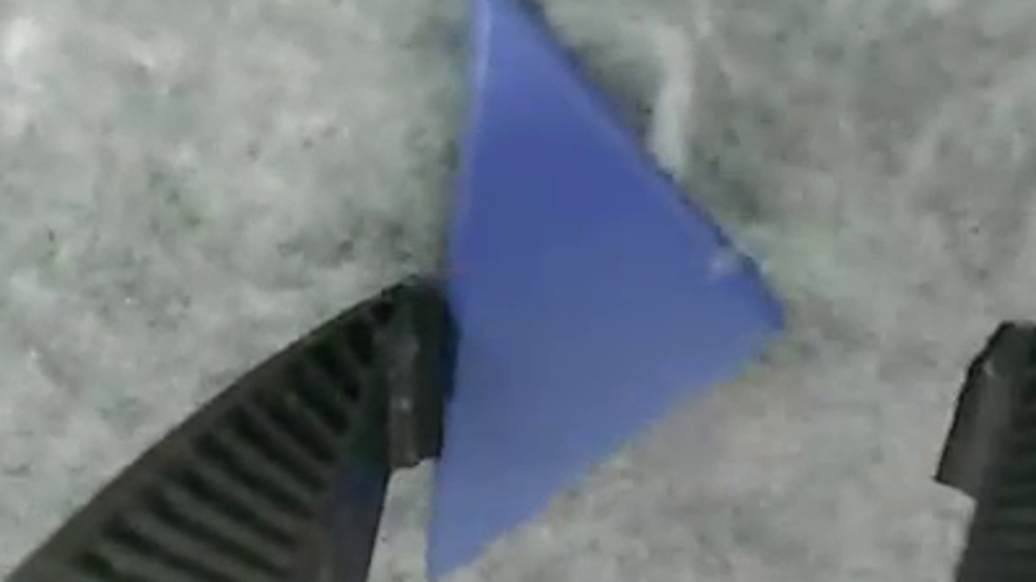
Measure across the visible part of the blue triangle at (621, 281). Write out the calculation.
Real span ≈ 3.3 cm
Edge pixels: (446, 271), (772, 291)
Span in the image = sqrt((772 - 446)^2 + (291 - 271)^2) = 327 px
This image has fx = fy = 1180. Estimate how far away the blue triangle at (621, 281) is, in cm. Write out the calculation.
Depth = focal length * real span / span in the image = 1180 * 3.3 / 327 = 11.9 cm
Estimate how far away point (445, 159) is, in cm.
11.8
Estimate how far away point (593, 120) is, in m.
0.112
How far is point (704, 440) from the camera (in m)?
0.133
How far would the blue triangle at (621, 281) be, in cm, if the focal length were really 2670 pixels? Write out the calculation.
Depth = focal length * real span / span in the image = 2670 * 3.3 / 327 = 26.9 cm
